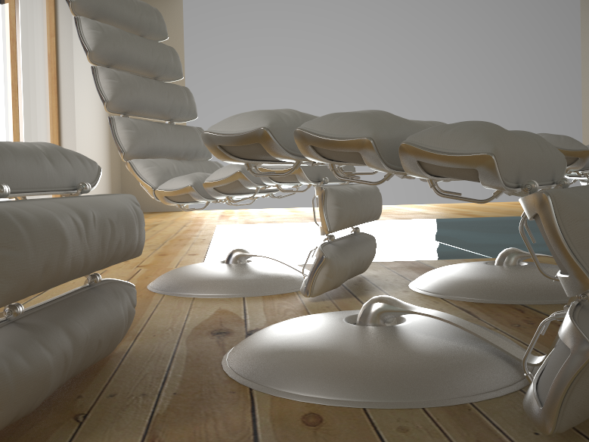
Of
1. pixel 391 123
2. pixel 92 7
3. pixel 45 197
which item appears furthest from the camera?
pixel 45 197

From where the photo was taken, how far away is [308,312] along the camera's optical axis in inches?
63.7

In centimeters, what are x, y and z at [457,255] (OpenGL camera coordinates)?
(65, -14, -271)

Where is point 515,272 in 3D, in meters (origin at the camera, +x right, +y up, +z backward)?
(0.59, -0.14, -1.81)

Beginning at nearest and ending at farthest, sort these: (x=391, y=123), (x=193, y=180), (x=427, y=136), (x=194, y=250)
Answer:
(x=427, y=136)
(x=391, y=123)
(x=193, y=180)
(x=194, y=250)

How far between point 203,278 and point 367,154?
1115 mm

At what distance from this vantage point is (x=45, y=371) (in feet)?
2.84

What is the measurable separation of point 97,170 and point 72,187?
0.12 meters

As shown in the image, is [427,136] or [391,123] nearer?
[427,136]

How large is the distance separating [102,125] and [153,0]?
5.92ft

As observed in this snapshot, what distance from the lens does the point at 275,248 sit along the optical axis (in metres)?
3.14

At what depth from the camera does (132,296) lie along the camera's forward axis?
1.25 m

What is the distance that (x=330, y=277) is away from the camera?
1.75 metres

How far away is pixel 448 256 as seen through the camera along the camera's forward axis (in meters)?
2.67

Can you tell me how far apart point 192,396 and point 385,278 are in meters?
1.22

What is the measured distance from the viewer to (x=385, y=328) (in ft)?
3.76

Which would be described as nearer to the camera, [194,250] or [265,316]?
[265,316]

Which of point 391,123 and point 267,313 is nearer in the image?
point 391,123

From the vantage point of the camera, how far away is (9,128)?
4.12m

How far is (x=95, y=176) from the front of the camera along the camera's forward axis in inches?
49.2

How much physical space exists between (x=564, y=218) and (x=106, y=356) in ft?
2.53

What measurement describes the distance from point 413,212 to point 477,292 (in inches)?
172

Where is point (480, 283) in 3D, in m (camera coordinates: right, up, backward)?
(0.48, -0.16, -1.76)
